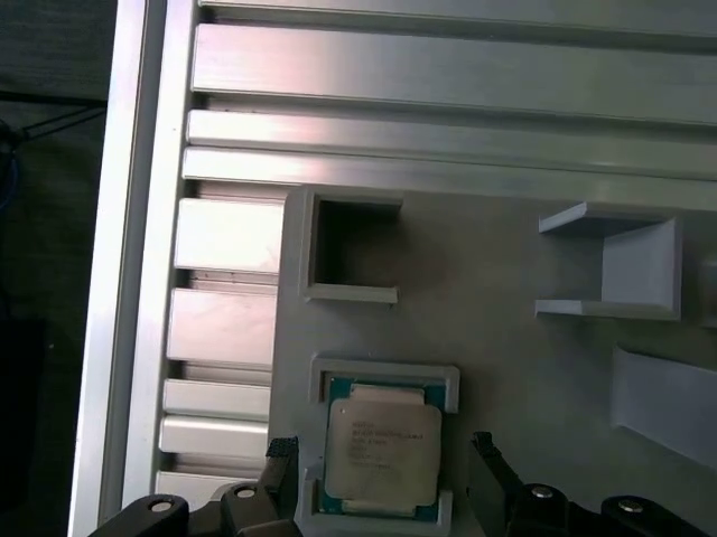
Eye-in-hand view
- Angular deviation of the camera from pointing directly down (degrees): 3
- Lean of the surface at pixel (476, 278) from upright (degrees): 89
